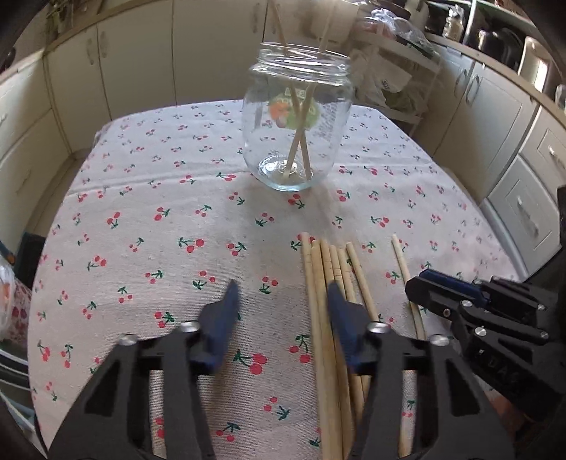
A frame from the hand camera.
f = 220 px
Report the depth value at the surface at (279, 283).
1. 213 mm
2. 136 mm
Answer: 2
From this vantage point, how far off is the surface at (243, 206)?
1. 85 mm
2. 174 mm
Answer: 2
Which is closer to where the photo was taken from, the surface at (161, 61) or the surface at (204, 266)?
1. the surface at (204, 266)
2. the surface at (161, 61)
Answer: 1
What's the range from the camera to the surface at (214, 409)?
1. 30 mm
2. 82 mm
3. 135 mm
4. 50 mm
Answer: 2
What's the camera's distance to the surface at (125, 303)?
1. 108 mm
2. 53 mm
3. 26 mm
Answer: 1
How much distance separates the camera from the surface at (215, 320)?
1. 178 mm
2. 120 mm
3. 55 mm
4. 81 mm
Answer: 4
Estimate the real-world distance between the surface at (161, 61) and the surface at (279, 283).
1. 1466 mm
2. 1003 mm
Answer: 2
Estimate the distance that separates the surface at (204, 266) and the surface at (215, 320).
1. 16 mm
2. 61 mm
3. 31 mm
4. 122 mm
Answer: 2
